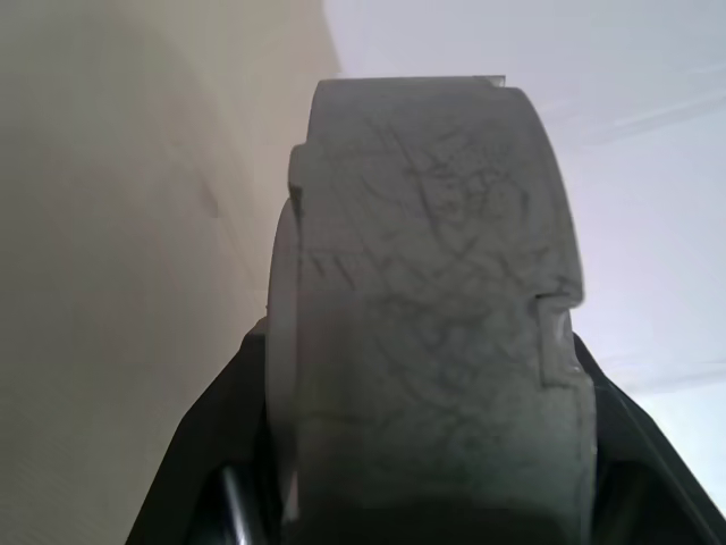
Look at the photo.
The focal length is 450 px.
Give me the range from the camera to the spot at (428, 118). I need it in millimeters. 70 millimeters
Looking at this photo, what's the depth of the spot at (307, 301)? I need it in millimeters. 59 millimeters
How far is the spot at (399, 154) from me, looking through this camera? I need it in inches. 2.6 inches
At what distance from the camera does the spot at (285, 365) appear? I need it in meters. 0.061 meters
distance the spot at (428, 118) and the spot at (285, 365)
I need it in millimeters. 43 millimeters
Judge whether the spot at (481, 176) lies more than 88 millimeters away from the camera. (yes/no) No
